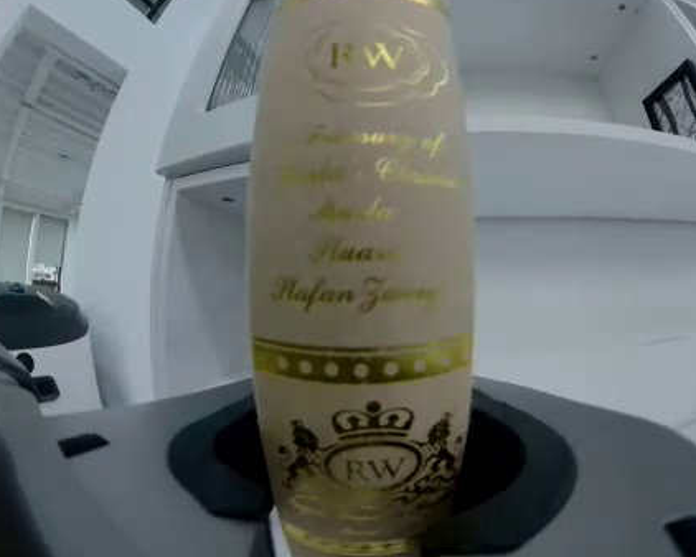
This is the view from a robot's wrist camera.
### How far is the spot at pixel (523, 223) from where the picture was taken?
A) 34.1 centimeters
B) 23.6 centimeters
A

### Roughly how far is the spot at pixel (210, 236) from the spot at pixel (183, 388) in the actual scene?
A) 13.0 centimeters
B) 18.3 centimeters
B

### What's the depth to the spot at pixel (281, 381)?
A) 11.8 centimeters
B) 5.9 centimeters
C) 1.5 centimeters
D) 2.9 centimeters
B

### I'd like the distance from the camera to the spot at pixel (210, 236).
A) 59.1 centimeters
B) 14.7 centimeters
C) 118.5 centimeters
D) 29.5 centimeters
D

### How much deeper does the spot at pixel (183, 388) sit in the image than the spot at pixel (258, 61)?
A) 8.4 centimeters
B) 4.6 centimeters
B

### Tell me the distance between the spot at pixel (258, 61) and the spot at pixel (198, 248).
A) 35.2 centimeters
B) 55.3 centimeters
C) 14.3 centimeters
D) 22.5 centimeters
D

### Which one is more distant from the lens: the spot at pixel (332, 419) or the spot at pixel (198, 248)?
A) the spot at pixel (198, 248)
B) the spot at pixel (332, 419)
A

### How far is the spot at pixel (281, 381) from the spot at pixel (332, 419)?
1.5 centimeters

